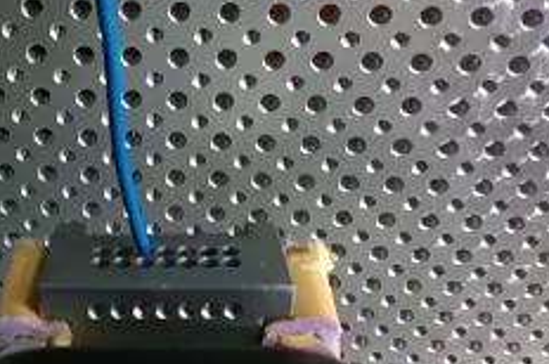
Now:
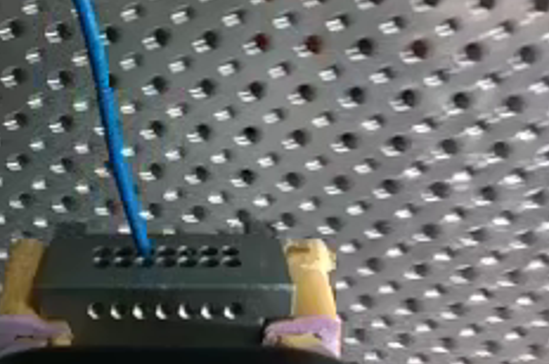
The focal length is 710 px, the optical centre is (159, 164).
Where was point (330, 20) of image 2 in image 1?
out of view
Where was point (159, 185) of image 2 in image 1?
[234, 30]
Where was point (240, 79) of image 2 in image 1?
out of view
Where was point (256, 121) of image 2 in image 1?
out of view
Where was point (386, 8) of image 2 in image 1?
out of view
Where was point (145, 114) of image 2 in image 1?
out of view
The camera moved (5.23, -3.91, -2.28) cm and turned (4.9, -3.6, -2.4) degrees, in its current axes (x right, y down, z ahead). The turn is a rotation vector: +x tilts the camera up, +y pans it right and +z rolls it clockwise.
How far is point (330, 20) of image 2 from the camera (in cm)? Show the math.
In image 1: out of view, so can't triangulate
Depth by eye ~ 28.2 cm
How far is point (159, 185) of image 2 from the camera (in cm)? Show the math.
In image 1: (234, 30)
Lens distortion: small
Corrected for the turn = (234, 30) rotated by (-4.9, 3.6, 2.4) degrees = (283, 95)
Disparity in x = 283 - 159 = 124 px
Pixels from centre = 283 - 159 = 124 px
Depth = (focal length * move right - pixels from centre * move ahead) / disparity = (710 * 5.23 - 124 * (-2.28)) / 124 = (3713.3 - (-282.72)) / 124 = 3996.02 / 124 = 32.2 cm
